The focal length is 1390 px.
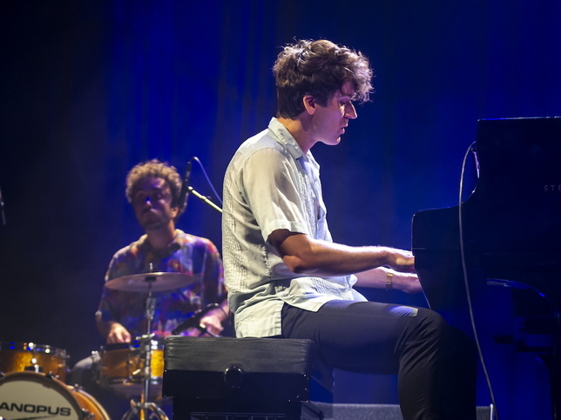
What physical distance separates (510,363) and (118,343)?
4.23m

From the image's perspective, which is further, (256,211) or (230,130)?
(230,130)

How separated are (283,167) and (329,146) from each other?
4.83 m

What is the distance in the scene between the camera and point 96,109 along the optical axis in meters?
11.2

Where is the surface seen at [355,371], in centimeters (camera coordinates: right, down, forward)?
(26, 57, 484)

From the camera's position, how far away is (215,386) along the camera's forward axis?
4.70 m

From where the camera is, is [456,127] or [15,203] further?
[15,203]

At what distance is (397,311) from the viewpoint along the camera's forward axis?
4.54 metres

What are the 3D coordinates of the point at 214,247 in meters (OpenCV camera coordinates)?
(-0.50, 0.28, 10.54)

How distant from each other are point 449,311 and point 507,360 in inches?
25.0

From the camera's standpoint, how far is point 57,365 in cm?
930

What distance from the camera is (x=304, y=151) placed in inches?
220

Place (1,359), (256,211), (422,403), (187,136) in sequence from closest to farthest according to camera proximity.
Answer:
1. (422,403)
2. (256,211)
3. (1,359)
4. (187,136)

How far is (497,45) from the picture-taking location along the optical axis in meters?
9.53

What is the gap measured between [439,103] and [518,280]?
5763mm

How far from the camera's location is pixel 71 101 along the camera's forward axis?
11349 millimetres

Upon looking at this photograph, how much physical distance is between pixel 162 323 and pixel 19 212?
214 cm

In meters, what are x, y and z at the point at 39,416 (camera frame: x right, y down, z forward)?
(-1.48, 1.27, 8.53)

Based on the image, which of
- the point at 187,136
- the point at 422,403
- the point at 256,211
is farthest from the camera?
the point at 187,136

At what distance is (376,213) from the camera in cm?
961

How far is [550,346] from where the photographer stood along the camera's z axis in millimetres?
4571

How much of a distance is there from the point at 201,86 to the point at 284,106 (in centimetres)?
511

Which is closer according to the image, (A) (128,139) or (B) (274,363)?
(B) (274,363)
